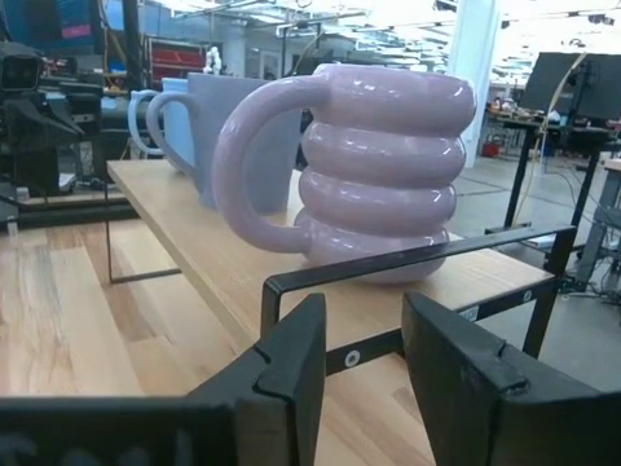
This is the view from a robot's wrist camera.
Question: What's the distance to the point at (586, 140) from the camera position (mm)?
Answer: 2500 millimeters.

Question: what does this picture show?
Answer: a black gripper is in front of a wooden shelf with a few pastel mugs on it, with monitors and equipment in the background.

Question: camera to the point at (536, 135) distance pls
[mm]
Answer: 2717 millimeters.

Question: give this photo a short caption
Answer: a row of mugs sits on a small wooden shelf in a busy workshop.

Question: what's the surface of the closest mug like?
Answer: glossy with stacked, rounded rings

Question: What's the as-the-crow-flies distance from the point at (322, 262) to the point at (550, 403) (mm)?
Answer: 176 millimeters.

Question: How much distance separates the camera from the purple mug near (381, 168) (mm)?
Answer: 197 millimeters.

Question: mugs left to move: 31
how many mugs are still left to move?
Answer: there are 31 mugs left to move.

